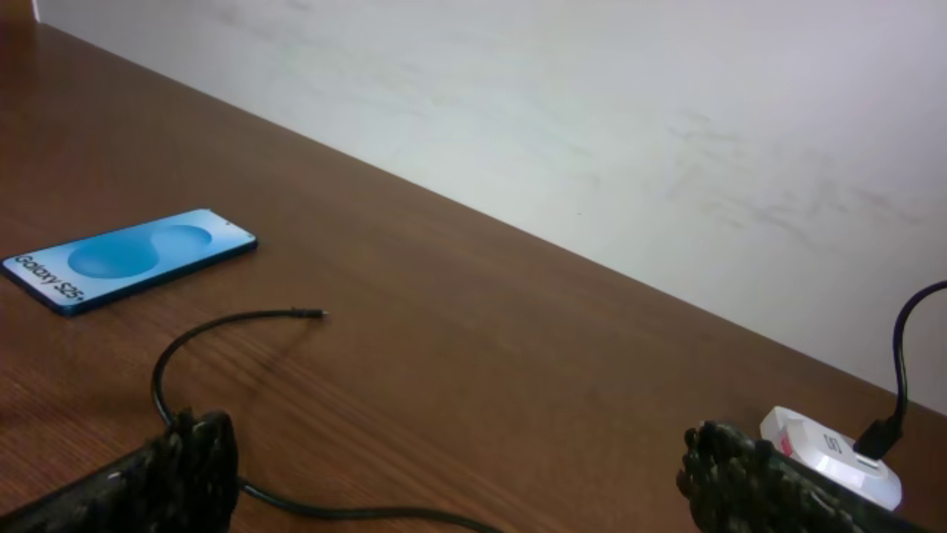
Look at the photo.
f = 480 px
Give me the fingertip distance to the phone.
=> approx 371 millimetres
